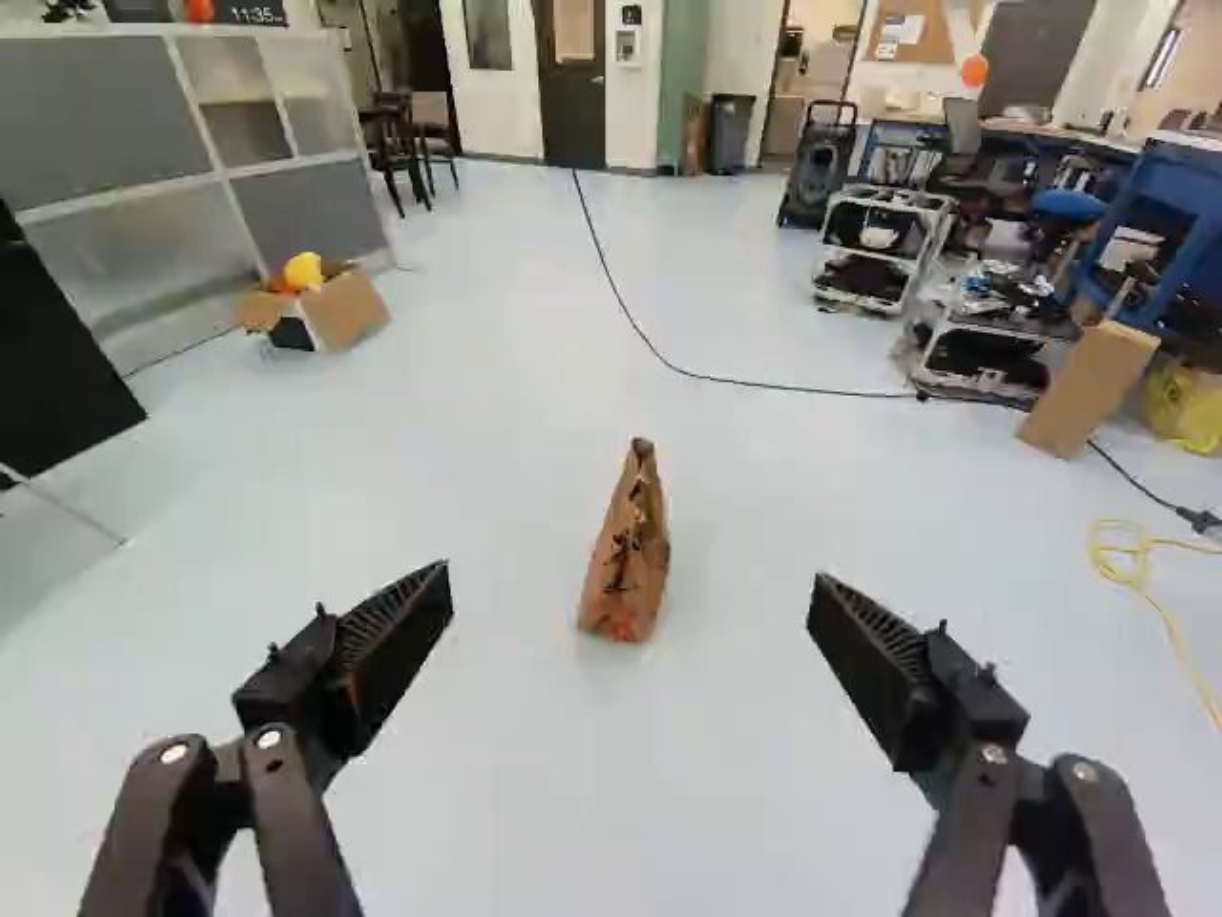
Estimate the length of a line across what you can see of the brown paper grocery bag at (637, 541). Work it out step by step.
Actual size ≈ 42.0 cm
Endpoints: (610, 638), (658, 469)
Size in the image = √((658 - 610)² + (638 - 469)²) = 176 px
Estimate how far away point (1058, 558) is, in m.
1.290
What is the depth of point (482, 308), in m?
2.612
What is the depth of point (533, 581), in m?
1.201
